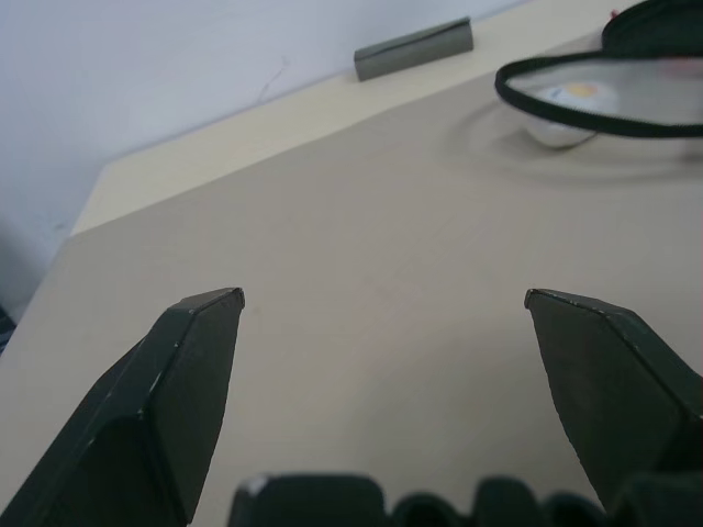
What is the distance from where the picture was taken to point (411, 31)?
67.3 cm

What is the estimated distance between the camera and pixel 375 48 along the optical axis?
0.623m

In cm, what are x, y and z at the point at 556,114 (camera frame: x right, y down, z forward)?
(12.7, -9.6, 27.2)

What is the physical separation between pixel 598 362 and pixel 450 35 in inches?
24.44

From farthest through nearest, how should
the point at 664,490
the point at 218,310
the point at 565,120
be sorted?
1. the point at 565,120
2. the point at 218,310
3. the point at 664,490

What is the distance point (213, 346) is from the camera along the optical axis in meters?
0.081

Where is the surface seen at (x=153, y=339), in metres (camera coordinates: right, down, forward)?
(-0.032, 0.012, 0.068)

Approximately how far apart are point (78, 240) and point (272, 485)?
0.549 meters

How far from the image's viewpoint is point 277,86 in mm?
683

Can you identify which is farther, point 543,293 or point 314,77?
point 314,77

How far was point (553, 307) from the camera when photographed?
9.3 centimetres

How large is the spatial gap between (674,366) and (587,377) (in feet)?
0.053

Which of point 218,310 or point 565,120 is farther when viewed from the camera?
point 565,120

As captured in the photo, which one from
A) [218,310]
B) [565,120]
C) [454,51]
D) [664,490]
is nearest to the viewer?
[664,490]

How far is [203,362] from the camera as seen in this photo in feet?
0.246

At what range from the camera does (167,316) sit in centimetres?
7.4

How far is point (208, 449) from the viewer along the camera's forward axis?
76mm

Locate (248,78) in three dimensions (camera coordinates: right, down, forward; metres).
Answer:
(-0.166, -0.294, 0.670)

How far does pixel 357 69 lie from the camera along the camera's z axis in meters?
0.618

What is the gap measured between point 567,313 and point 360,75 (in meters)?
0.609

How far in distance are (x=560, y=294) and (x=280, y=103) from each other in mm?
642
